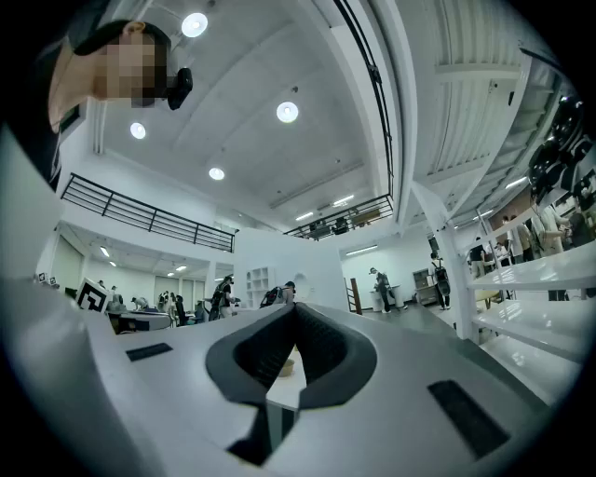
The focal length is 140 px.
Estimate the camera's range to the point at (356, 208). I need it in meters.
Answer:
4.92
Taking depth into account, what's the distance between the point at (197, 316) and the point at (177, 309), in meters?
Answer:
0.84
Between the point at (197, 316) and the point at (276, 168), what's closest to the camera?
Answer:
point at (197, 316)
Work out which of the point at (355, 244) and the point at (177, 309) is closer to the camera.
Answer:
point at (177, 309)
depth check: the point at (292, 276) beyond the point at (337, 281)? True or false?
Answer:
True.
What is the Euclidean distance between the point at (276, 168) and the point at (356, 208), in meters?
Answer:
3.76
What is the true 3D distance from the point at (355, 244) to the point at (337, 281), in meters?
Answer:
2.19
